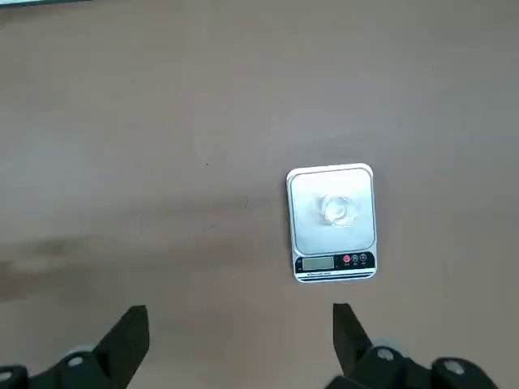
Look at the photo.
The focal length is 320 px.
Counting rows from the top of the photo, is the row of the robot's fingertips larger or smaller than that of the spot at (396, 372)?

Smaller

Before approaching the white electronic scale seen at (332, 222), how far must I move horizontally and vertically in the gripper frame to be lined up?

Right 12.8 cm, down 3.4 cm

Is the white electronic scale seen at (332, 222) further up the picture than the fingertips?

Yep

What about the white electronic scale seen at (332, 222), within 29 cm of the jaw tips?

Nope

